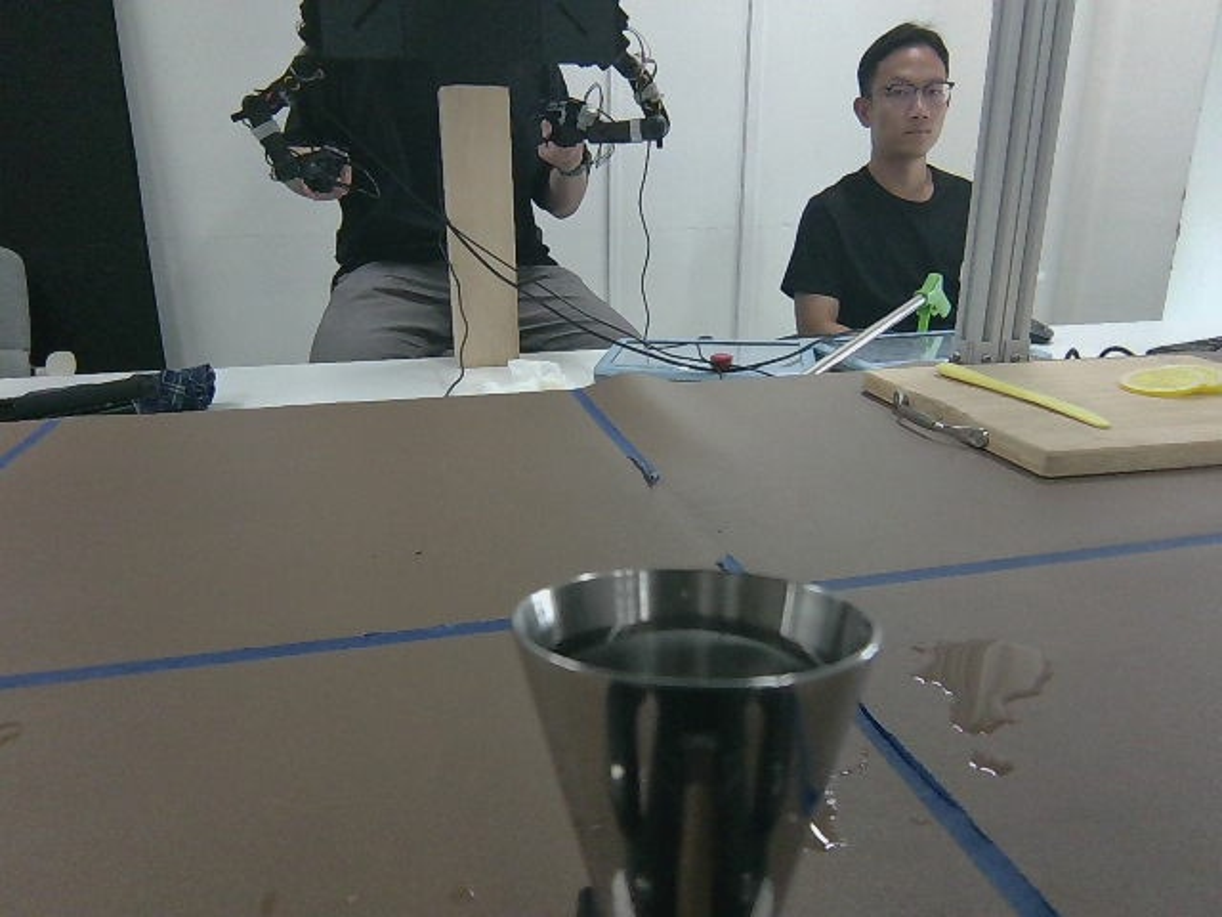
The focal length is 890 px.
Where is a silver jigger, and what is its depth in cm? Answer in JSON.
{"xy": [697, 692], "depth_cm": 14.8}
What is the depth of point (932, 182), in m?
1.945
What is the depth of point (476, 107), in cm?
124.2
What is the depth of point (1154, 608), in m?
0.383
